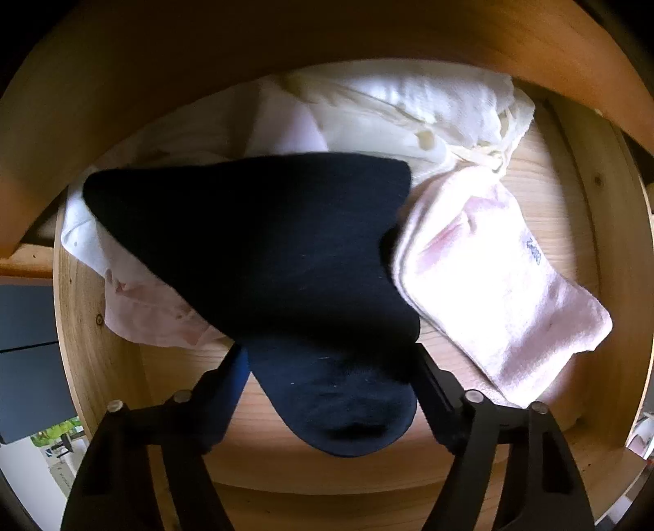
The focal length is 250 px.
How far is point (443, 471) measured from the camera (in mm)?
132

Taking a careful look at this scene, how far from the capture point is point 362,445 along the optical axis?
0.408ft

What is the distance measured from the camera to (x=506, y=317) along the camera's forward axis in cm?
12.5

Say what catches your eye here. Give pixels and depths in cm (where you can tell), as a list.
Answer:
- open wooden drawer (94, 327)
- pink sock (503, 278): 12.3 cm
- dark navy sock (262, 262)

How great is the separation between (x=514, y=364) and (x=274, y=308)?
154mm

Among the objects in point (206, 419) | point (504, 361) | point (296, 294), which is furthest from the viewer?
point (504, 361)

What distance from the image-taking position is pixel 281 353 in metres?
0.108

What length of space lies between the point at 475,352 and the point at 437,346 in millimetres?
26

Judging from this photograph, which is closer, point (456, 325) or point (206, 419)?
point (206, 419)

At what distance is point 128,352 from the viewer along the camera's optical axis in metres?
0.147

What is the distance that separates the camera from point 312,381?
0.382ft

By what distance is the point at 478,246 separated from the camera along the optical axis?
0.117 m

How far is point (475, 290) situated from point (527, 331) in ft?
0.193

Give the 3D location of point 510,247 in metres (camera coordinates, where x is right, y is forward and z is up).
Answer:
(0.111, 0.120, 0.020)

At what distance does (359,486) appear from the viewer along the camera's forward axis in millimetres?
137

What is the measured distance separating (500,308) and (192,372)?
0.204m

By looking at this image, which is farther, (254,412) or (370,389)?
(254,412)

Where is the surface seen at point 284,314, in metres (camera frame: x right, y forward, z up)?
(-0.018, 0.104, -0.014)
